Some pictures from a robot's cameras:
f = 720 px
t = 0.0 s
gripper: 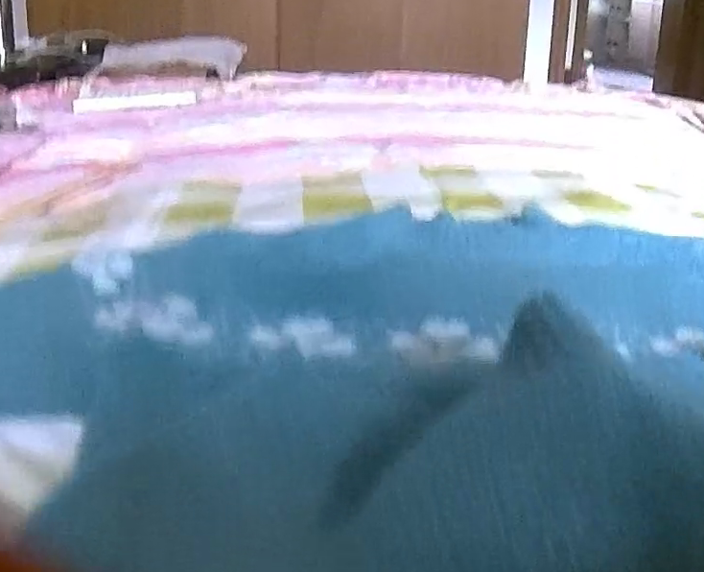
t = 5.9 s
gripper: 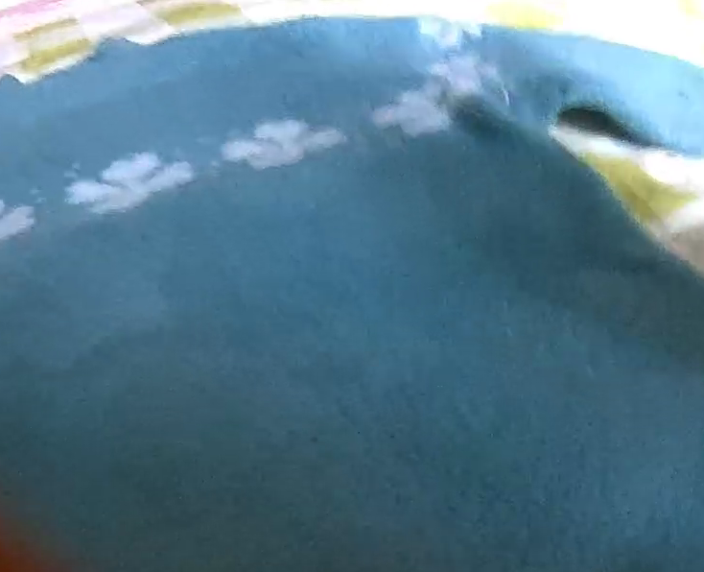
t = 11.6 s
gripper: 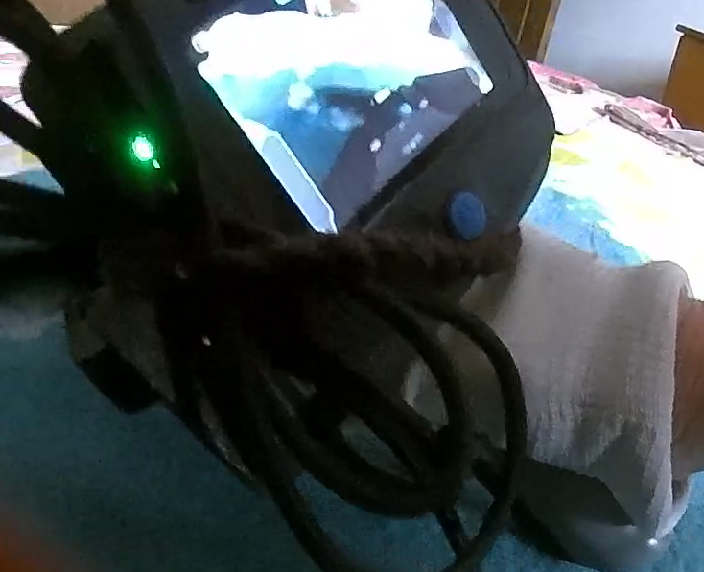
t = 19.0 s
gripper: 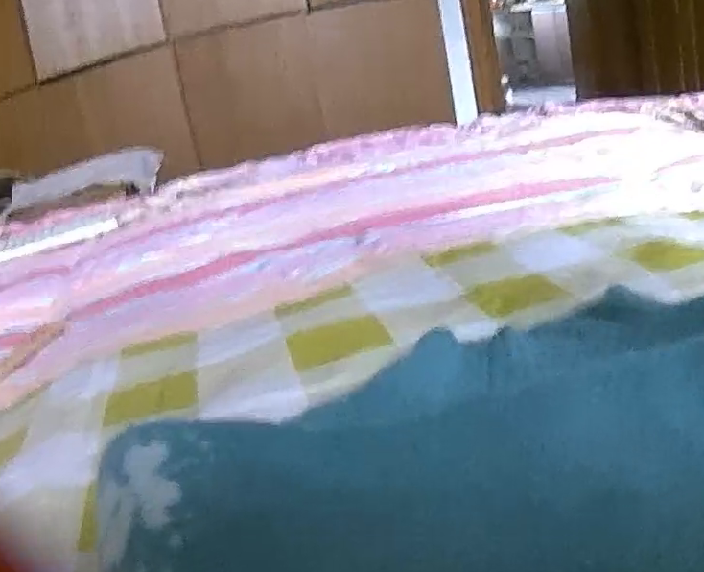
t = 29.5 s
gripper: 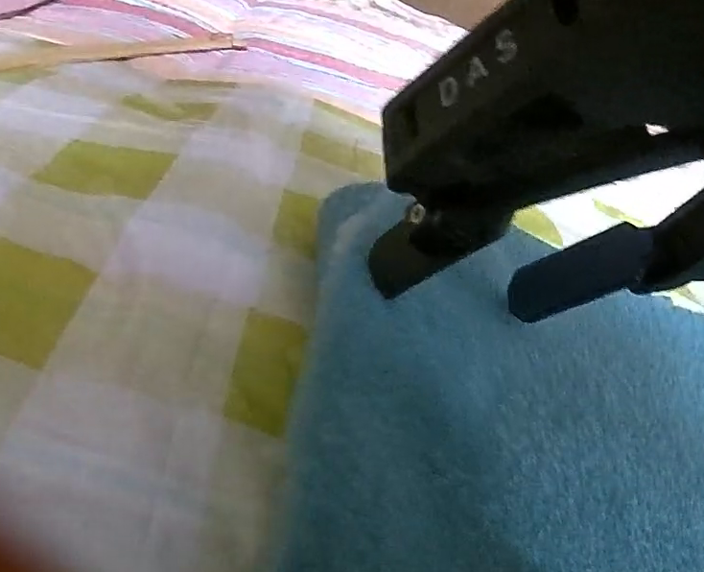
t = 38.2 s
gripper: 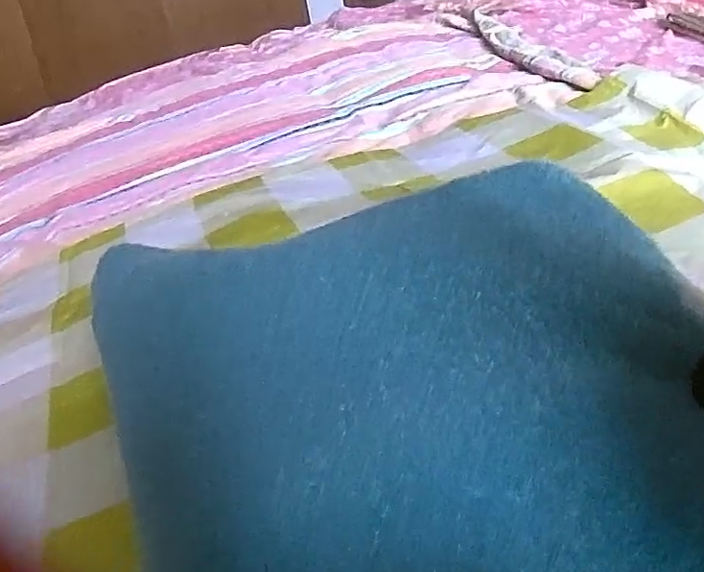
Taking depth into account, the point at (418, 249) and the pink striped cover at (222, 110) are 0.592 meters apart.
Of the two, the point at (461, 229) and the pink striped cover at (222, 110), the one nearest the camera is the point at (461, 229).
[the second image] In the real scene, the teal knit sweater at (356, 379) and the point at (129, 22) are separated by 0.448 meters, point to point.
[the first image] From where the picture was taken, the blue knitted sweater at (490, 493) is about 0.191 meters away.
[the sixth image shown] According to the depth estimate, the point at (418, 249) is 0.260 meters from the camera.
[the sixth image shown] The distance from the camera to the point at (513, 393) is 0.200 meters.
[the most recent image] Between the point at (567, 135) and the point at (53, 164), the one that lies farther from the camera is the point at (53, 164).
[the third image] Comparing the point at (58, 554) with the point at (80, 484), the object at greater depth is the point at (80, 484).
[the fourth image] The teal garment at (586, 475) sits 0.211 meters from the camera.
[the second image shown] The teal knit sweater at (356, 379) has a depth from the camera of 0.214 meters.
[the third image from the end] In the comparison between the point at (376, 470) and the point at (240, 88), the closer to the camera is the point at (376, 470).
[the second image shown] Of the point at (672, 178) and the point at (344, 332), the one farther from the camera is the point at (672, 178).
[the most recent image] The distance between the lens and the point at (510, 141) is 0.539 meters.
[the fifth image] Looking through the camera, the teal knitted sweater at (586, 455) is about 0.189 meters away.
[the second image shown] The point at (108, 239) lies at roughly 0.276 meters from the camera.
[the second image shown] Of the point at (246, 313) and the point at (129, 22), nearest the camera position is the point at (246, 313).
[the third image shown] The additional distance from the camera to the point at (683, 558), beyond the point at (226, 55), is 0.074 meters.
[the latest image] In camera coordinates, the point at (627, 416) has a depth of 0.189 meters.
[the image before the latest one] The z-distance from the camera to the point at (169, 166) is 0.332 meters.
